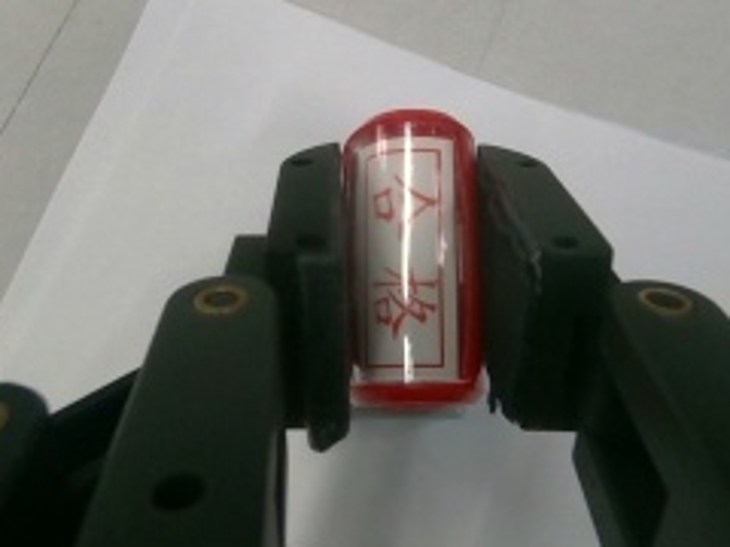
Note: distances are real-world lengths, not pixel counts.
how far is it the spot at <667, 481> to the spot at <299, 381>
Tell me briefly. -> It's about 4.6 cm.
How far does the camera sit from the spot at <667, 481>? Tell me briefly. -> 6.4 cm.
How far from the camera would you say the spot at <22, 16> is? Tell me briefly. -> About 15.0 cm from the camera.
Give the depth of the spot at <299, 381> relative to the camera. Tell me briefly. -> Around 8.9 cm.
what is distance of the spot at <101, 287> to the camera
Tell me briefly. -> I'd say 13.6 cm.
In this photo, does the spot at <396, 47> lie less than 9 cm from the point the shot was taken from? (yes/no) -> No
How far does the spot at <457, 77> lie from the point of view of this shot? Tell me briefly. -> Close to 14.5 cm.
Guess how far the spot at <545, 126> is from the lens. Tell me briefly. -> Somewhere near 14.3 cm.
